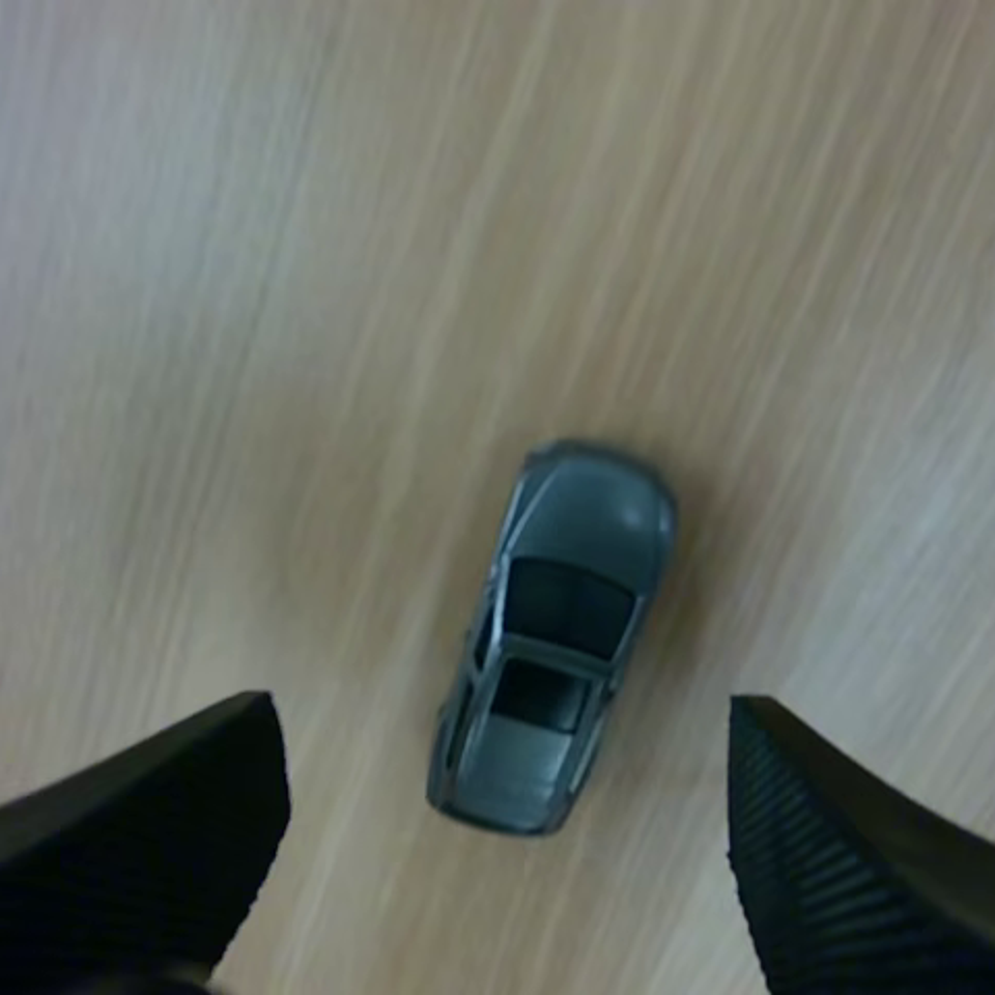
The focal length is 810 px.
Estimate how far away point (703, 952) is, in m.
0.155
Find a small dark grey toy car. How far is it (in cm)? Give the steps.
Position in the image: (593, 517)
Opposite edges: (489, 827), (615, 450)
Size in pixels = √((615 - 489)² + (827 - 450)²) = 397 px
Actual size ≈ 6.4 cm
Distance = focal length · actual size / size in pixels = 810 · 6.4 / 397 = 13.1 cm
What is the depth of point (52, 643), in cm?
14.2
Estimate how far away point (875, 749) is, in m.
0.144
